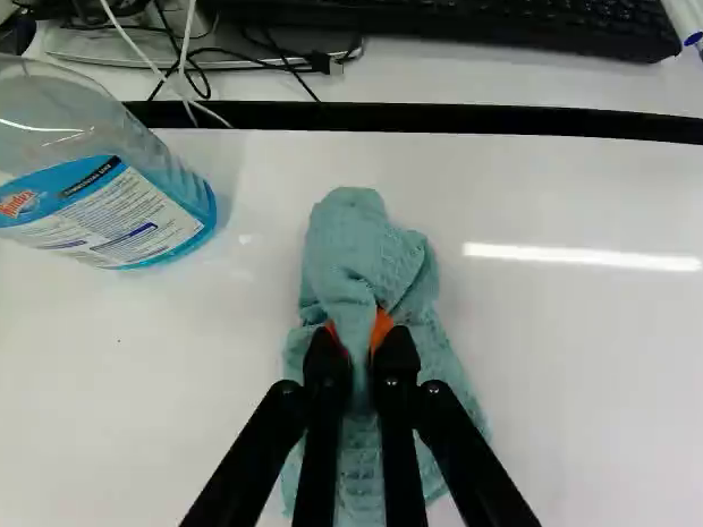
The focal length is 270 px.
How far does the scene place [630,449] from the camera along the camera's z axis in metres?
0.178

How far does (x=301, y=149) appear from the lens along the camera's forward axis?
25.6 centimetres

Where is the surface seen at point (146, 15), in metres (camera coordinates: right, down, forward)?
(-0.199, -0.241, 0.267)

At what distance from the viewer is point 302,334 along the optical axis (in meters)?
0.156

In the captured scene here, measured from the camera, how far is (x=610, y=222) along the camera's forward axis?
0.223m

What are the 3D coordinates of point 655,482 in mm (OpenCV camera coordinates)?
(220, 158, 171)

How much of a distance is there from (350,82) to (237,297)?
22.5 cm

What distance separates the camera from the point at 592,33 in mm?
237

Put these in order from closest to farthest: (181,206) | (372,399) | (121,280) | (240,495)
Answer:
(240,495), (372,399), (181,206), (121,280)

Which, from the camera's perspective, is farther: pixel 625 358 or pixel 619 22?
pixel 619 22

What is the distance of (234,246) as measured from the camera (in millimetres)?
235

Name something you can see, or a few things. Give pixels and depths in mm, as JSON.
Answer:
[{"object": "green towel", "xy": [365, 258], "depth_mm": 147}, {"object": "black strip", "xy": [439, 119], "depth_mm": 258}]

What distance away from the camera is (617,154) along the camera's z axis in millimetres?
238

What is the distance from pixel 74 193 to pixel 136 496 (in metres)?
0.214

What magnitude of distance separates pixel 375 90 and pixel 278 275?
19.7cm

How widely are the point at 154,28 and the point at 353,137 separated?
227 mm

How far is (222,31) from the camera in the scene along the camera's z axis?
0.273 metres

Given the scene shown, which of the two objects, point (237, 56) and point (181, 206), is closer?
point (181, 206)
